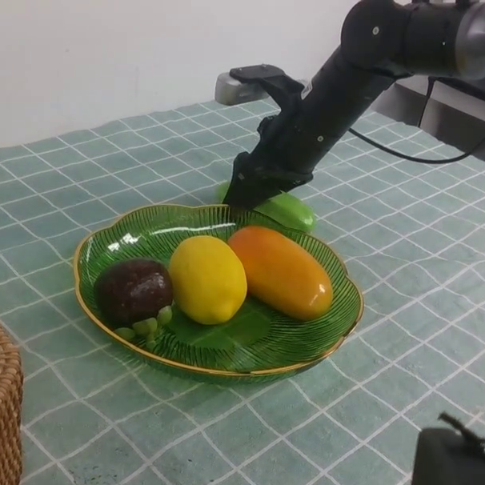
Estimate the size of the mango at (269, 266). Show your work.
Physical span ≈ 10.4 cm
Endpoints: (228, 241), (331, 304)
Apparent span = sqrt((331 - 228)^2 + (304 - 241)^2) = 121 px
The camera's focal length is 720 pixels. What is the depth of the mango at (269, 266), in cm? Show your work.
Depth = focal length * physical span / apparent span = 720 * 10.4 / 121 = 61.9 cm
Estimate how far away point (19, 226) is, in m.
0.694
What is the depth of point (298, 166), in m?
0.674
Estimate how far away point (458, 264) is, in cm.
75.3
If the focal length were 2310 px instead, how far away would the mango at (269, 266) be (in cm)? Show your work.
Depth = focal length * physical span / apparent span = 2310 * 10.4 / 121 = 198.5 cm
